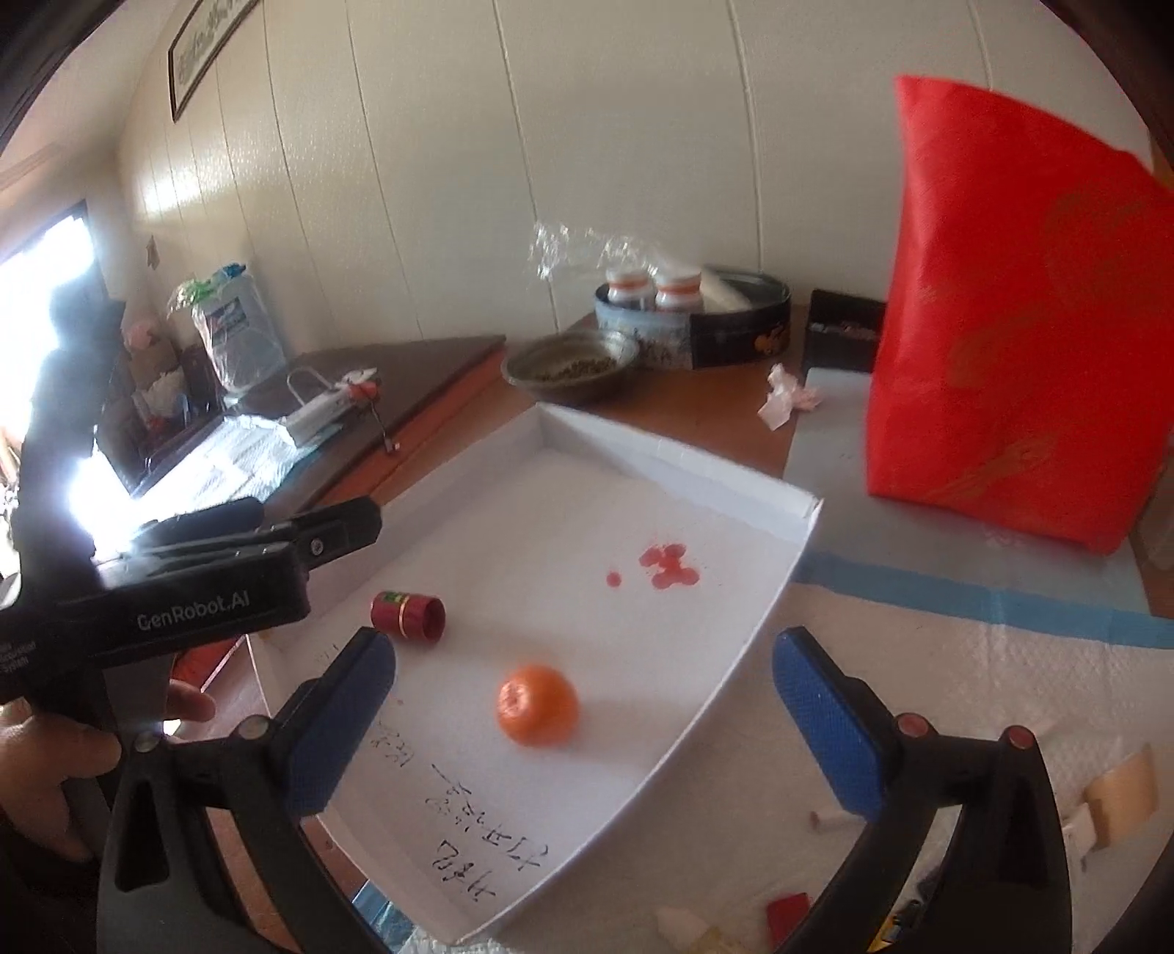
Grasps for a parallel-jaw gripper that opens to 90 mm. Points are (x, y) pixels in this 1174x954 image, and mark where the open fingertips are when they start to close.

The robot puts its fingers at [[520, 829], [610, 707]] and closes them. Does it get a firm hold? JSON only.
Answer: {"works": false, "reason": "slips"}

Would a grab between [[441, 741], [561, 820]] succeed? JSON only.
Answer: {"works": false, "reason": "misses"}

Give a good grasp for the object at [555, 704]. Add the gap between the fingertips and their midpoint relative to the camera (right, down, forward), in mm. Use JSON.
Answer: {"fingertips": [[487, 743], [591, 685]], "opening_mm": 62, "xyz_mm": [-22, 111, 210]}

